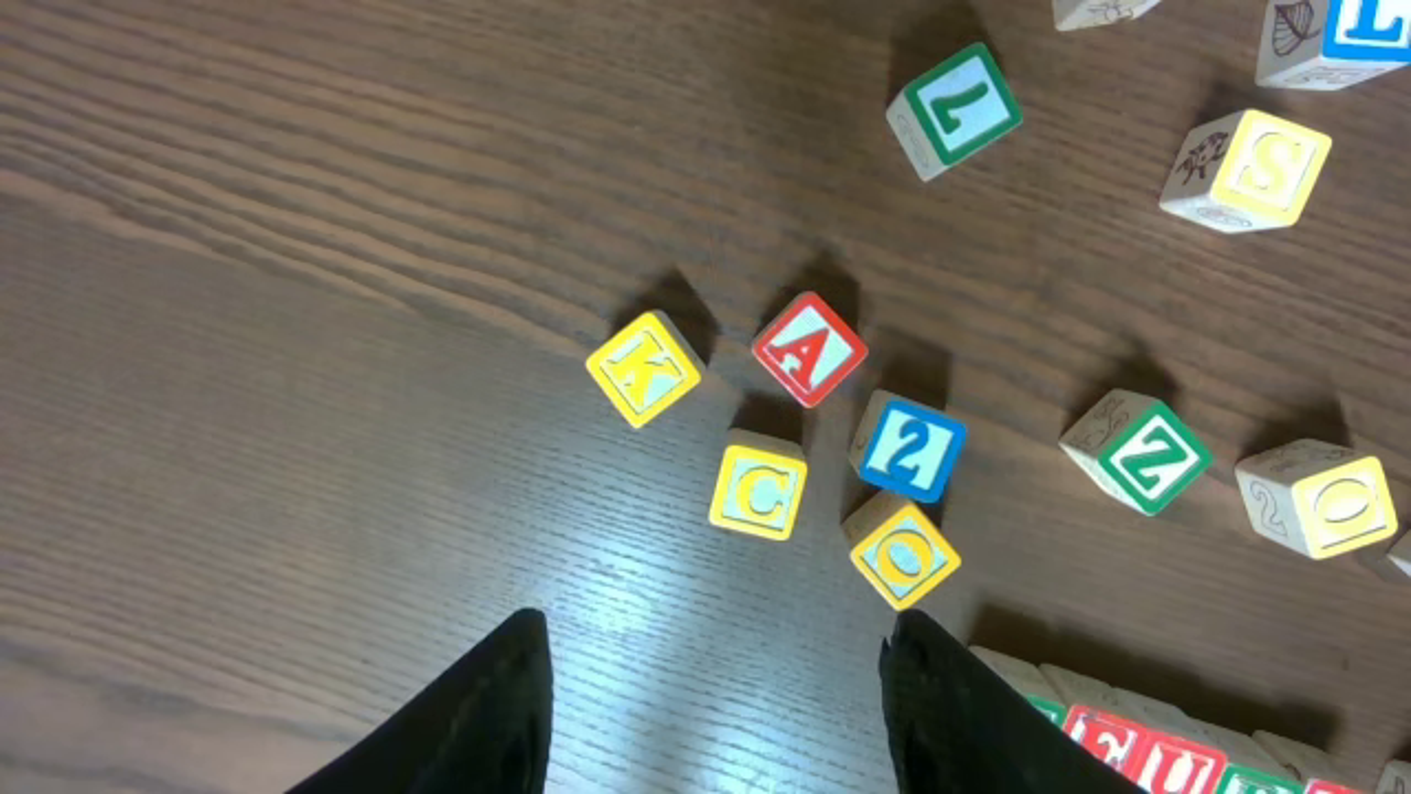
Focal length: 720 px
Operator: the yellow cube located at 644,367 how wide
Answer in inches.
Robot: 1.3 in
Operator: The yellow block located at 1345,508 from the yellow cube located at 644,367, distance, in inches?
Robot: 9.7 in
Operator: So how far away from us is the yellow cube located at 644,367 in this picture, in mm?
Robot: 247 mm
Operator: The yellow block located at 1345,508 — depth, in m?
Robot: 0.243 m
